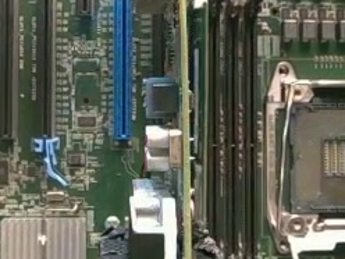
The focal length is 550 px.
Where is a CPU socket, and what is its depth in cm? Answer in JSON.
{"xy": [338, 152], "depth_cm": 29.8}
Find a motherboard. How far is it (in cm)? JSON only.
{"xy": [61, 65], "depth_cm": 29.5}
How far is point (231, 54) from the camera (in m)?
0.296
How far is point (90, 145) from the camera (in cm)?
29.4
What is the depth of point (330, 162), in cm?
29.7
